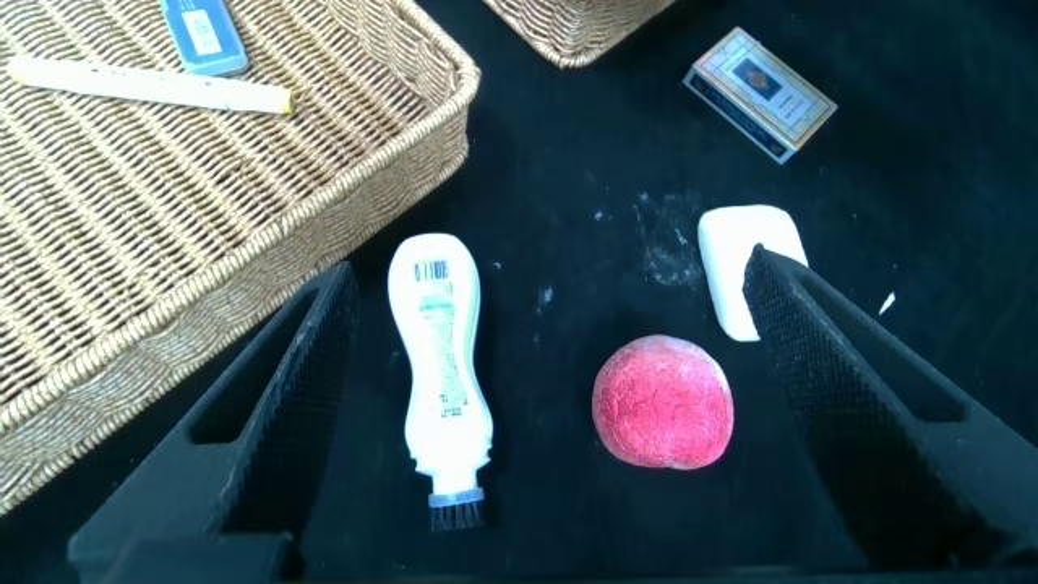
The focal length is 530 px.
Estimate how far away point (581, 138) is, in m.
0.363
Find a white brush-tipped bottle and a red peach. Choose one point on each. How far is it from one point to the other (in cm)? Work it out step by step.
White brush-tipped bottle: pixel (441, 365), depth ≈ 25.7 cm
Red peach: pixel (662, 401), depth ≈ 23.8 cm
Offset in the image plane ≈ 10.4 cm
Depth offset = 25.7 − 23.8 = 1.9 cm
Total distance = √(offset in the image plane² + depth offset²) = √(10.4² + 1.9²) = 10.6 cm
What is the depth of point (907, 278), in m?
0.361
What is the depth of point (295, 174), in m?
0.314
